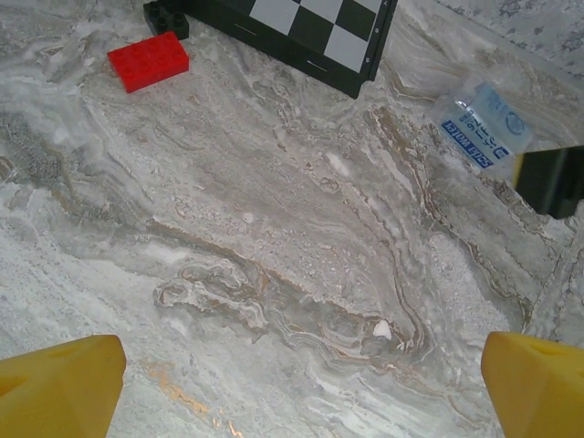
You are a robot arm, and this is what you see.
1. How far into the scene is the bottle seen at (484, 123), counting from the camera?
15.2 inches
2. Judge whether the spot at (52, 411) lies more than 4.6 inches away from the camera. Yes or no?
no
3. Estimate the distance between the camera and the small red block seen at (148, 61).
12.7 inches
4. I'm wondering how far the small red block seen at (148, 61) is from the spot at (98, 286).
8.0 inches
